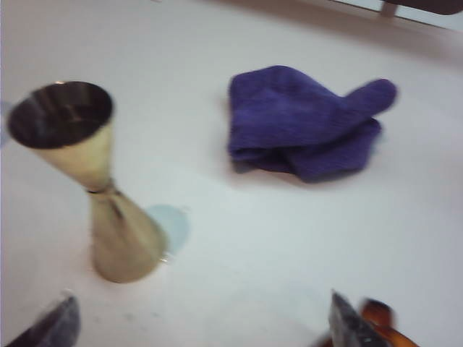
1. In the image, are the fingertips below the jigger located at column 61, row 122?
Yes
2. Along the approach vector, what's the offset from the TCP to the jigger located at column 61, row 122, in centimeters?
7.8 centimeters
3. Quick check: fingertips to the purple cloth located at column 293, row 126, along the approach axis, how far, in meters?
0.181 meters
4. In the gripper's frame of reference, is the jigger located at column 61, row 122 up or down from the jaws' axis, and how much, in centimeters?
Up by 2.2 centimeters
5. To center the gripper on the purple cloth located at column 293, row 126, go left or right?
Right
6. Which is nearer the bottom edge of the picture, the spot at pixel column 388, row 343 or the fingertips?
The spot at pixel column 388, row 343
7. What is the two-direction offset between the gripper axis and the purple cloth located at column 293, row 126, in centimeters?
Right by 5.1 centimeters; down by 2.4 centimeters
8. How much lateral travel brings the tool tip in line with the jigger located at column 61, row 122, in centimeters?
Left by 7.2 centimeters
